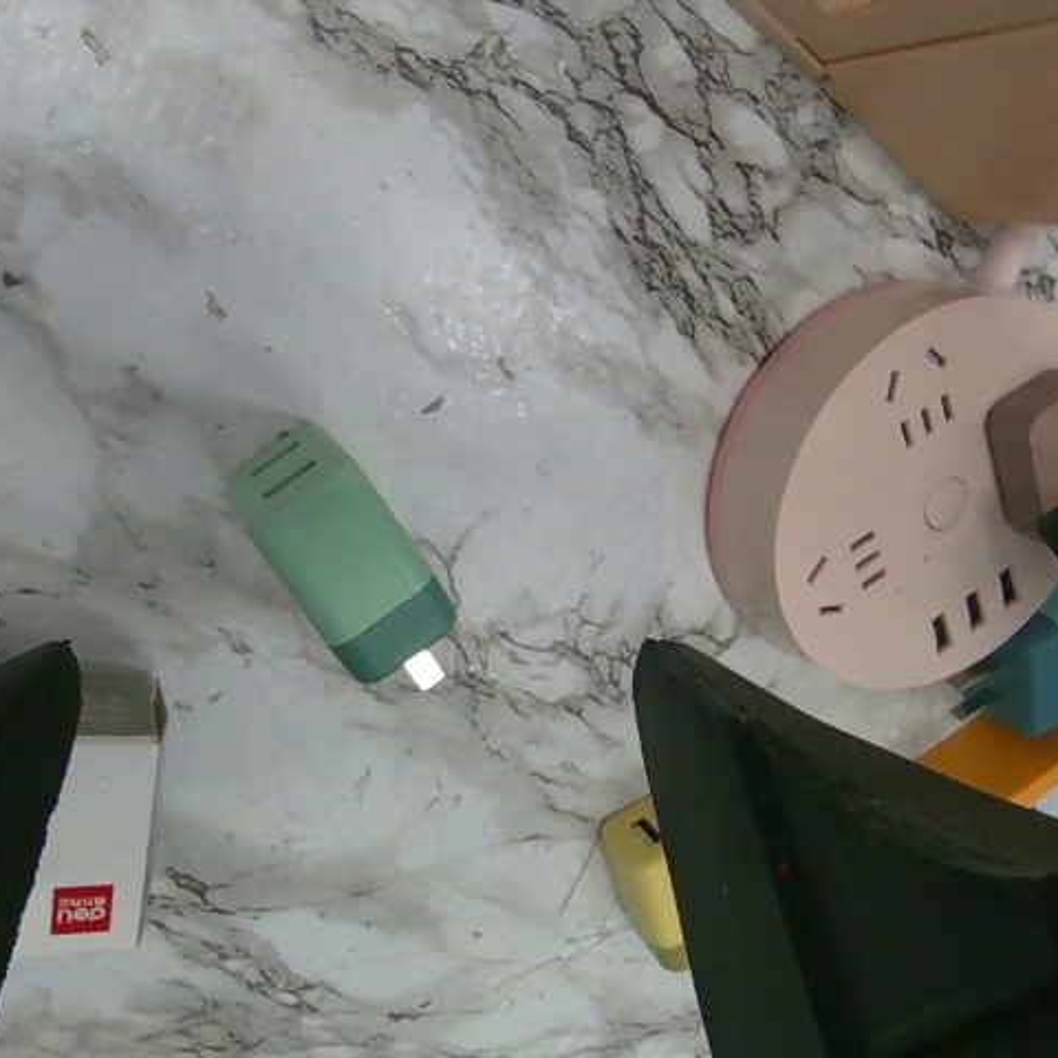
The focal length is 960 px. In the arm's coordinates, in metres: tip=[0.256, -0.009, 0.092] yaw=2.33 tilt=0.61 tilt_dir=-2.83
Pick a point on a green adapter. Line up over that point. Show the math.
Green adapter: at (333, 541)
Where the gripper would land: (299, 567)
Gap right in the image ≈ 0.008 m
Gap up in the image ≈ 0.005 m
Image right, in the arm's axes = (cos(yaw), sin(yaw)) = (cos(2.33), sin(2.33)) = (-0.688, 0.725)
Image up, in the arm's axes = (-sin(yaw), cos(yaw)) = (-0.725, -0.688)
Move = gap right * image right + gap up * image up = 0.008 * (-0.688, 0.725) + 0.005 * (-0.725, -0.688) = (-0.009, 0.002) m
New position = tip + move = (0.256, -0.009) + (-0.009, 0.002) = (0.247, -0.007) m
Length of the move = sqrt((-0.009)^2 + 0.002^2) = 0.009 m
Lined up to begin with (within 0.02 m)? 0.009 < 0.02, so yes
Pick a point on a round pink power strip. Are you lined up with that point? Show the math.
Round pink power strip: at (878, 571)
Where the gripper would land: (299, 567)
Gap right in the image ≈ 0.156 m
Gap up in the image ≈ -0.021 m
Image right, in the arm's axes = (cos(yaw), sin(yaw)) = (cos(2.33), sin(2.33)) = (-0.688, 0.725)
Image up, in the arm's axes = (-sin(yaw), cos(yaw)) = (-0.725, -0.688)
Move = gap right * image right + gap up * image up = 0.156 * (-0.688, 0.725) + (-0.021) * (-0.725, -0.688) = (-0.092, 0.128) m
New position = tip + move = (0.256, -0.009) + (-0.092, 0.128) = (0.164, 0.119) m
Length of the move = sqrt((-0.092)^2 + 0.128^2) = 0.158 m
Lined up (within 0.02 m)? 0.158 >= 0.02, so no
